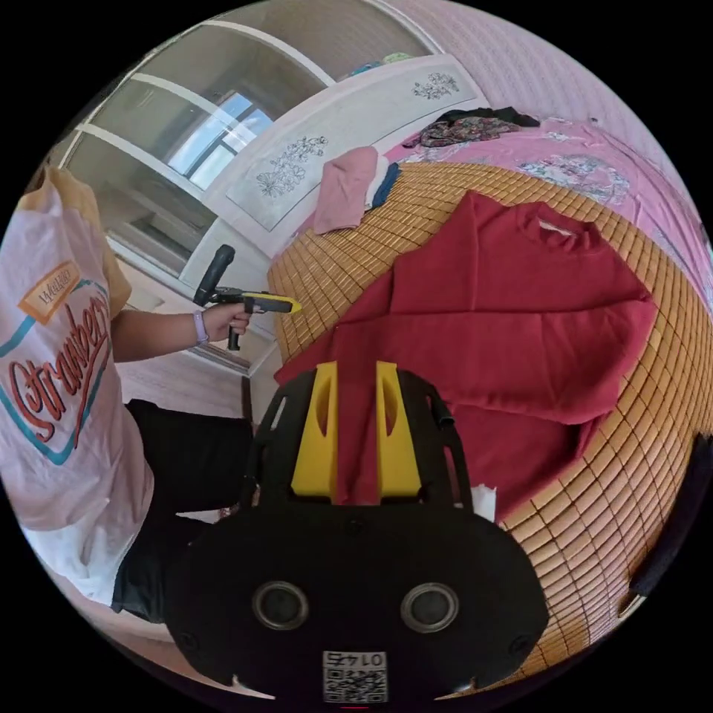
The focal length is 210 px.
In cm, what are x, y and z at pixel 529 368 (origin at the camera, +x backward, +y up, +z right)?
(-20.9, -0.7, 21.5)

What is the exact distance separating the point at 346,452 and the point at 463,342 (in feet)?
0.789

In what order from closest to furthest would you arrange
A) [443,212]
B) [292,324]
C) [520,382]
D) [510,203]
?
[520,382] < [510,203] < [443,212] < [292,324]

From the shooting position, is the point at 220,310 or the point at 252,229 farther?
the point at 252,229

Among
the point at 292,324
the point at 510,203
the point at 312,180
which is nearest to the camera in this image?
the point at 510,203

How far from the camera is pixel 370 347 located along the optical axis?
366 millimetres

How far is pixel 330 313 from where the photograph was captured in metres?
0.490

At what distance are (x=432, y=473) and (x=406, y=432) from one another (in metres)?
0.019

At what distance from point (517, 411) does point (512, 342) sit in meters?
0.093

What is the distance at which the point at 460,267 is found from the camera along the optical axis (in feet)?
1.045

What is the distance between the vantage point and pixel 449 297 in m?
0.313

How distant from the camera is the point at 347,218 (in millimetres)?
594

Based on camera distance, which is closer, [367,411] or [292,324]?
[367,411]

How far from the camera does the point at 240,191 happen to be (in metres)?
0.733

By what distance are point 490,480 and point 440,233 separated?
1.392ft

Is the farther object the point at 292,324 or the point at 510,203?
the point at 292,324

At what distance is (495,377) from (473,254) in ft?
0.734

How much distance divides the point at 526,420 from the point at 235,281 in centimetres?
146.4

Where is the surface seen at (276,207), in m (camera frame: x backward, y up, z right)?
(-0.856, 0.802, -0.421)

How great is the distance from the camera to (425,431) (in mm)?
76

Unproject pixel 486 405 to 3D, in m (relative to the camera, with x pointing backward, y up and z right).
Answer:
(-0.229, -0.053, 0.160)

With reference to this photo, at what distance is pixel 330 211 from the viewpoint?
2.048 ft

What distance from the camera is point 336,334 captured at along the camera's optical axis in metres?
0.421
